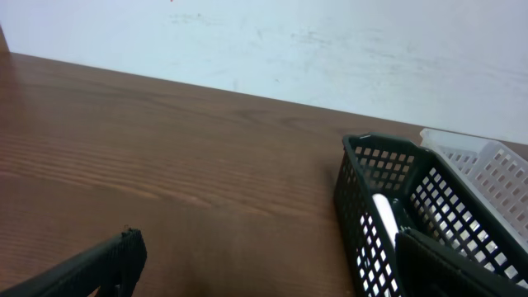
Query: Sideways move to line up with the black basket located at column 367, row 207, please. Use inches. Format: JSON Use signs: + is right.
Result: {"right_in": 3.7}
Query: How far forward along the tool axis does the black basket located at column 367, row 207 sit relative to the gripper's fingertips, in inches? Format: JSON
Result: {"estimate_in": 5.1}
